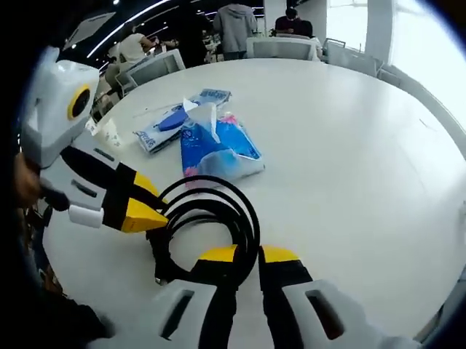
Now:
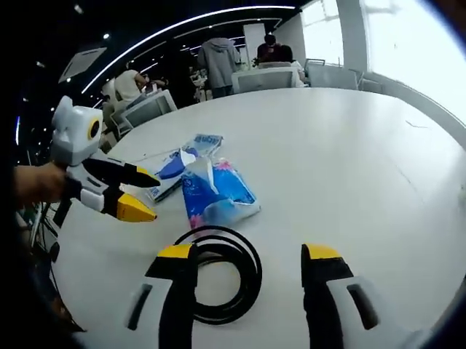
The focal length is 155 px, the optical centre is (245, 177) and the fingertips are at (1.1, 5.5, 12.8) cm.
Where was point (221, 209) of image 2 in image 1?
[221, 160]
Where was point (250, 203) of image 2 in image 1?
[254, 159]
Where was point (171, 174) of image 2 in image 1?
[171, 126]
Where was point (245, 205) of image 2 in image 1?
[248, 159]
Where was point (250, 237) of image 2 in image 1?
[250, 196]
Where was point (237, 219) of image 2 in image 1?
[238, 176]
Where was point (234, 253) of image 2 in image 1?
[230, 214]
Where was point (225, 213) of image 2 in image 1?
[225, 166]
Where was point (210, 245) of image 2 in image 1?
[203, 201]
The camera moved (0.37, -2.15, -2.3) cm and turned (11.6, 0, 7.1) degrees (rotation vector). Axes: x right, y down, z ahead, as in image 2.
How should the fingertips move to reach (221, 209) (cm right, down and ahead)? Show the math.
Same point in image 1: (221, 160)
Lens distortion: too large to triangulate
Depth by eye ~ 19.8 cm
Right of the camera = (x - centre x) * depth / focal length = (221 - 245) * 19.8 / 155 = -3.1 cm
Down from the camera = (y - centre y) * depth / focal length = (209 - 177) * 19.8 / 155 = 4.1 cm
From the fingertips = (right, down, depth) - fingertips = (-3.1, 4.1, 19.8) - (1.1, 5.5, 12.8) = (-4.2, -1.4, 7.0) cm
Between the fingers? no
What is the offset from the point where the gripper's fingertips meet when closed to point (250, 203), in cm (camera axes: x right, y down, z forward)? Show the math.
Same point in image 1: (254, 159)
Lens distortion: small
With the camera's turn undone = (254, 159) rotated by (-11.6, 0, -7.1) degrees = (254, 189)
Disparity in y = 189 - 203 = -14 px
Pixels from centre = 189 - 177 = 12 px
Depth = (focal length * move down - pixels from centre * move ahead) / disparity = (155 * (-2.15) - 12 * (-2.3)) / (-14) = (-333.25 - (-27.6)) / (-14) = -305.65 / (-14) = 21.8 cm
Right of the camera = (x - centre x) * depth / focal length = (250 - 245) * 21.8 / 155 = 0.7 cm
Down from the camera = (y - centre y) * depth / focal length = (203 - 177) * 21.8 / 155 = 3.7 cm
From the fingertips = (right, down, depth) - fingertips = (0.7, 3.7, 21.8) - (1.1, 5.5, 12.8) = (-0.4, -1.8, 9.0) cm
Between the fingers? no
